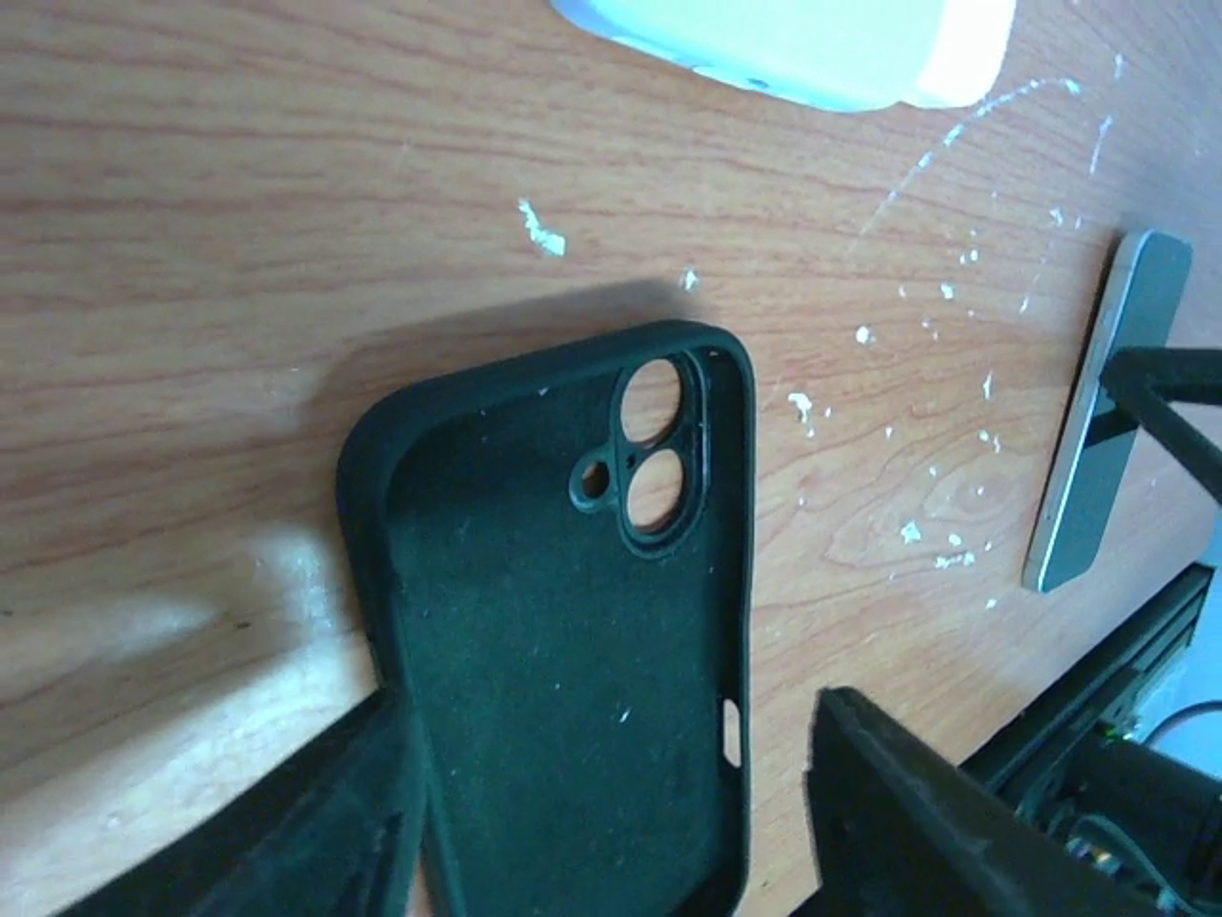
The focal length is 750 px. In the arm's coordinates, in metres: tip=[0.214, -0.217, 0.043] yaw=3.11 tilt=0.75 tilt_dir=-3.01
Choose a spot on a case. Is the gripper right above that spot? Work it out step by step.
Case: pixel (554, 631)
Spot straight below the gripper: (476, 633)
Error right in the image ≈ 0.016 m
Error up in the image ≈ -0.005 m
Image right, in the arm's axes = (cos(yaw), sin(yaw)) = (cos(3.11), sin(3.11)) = (-1.000, 0.032)
Image up, in the arm's axes = (-sin(yaw), cos(yaw)) = (-0.032, -1.000)
Move = error right × image right + error up × image up = 0.016 × (-1.000, 0.032) + (-0.005) × (-0.032, -1.000) = (-0.016, 0.006) m
New position = tip + move = (0.214, -0.217) + (-0.016, 0.006) = (0.198, -0.211) m
Distance to move = √((-0.016)² + 0.006²) = 0.017 m
Lined up (within 0.02 m)? 0.017 < 0.02, so yes
